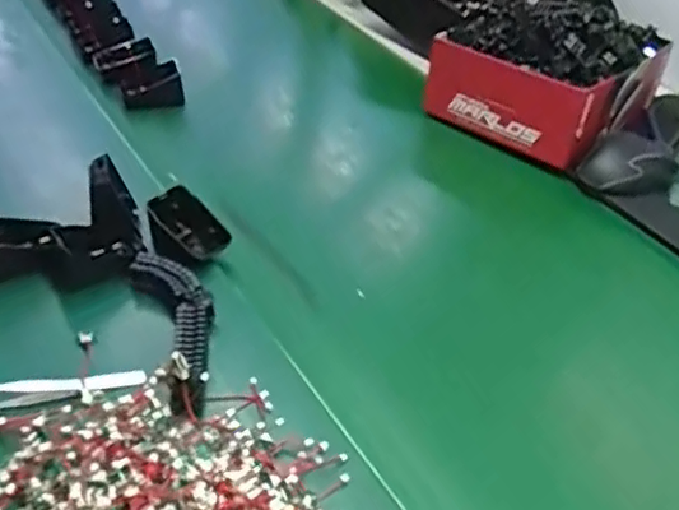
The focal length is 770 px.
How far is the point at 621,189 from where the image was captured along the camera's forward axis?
31.16 inches

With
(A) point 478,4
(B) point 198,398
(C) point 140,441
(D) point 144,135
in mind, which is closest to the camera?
(C) point 140,441

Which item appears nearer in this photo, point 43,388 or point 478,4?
point 43,388

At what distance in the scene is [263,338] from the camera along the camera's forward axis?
64.7cm

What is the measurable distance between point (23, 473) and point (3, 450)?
0.025m

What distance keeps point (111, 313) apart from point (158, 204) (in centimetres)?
9.8

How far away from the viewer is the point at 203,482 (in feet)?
1.366

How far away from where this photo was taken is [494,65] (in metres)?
0.839

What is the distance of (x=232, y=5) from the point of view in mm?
1529

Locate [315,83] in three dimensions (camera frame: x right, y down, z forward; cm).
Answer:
(-4.0, -28.6, 128.3)

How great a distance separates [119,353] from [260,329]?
120 millimetres

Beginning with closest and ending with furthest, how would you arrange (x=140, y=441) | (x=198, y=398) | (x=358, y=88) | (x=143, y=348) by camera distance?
(x=140, y=441), (x=198, y=398), (x=143, y=348), (x=358, y=88)

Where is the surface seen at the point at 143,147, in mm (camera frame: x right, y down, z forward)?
(-224, -123, 884)

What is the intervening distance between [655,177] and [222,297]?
483 mm

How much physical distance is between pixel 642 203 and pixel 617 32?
0.717 ft

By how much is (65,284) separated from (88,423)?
0.512 ft

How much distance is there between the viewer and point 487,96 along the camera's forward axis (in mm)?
853

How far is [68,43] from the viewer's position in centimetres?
93.4

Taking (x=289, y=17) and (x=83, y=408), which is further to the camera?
(x=289, y=17)

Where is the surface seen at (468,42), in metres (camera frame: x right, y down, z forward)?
(0.144, -0.237, 0.856)

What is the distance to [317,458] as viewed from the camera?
0.490 m

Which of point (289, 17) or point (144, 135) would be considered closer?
point (144, 135)

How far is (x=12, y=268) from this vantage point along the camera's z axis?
61.1 centimetres
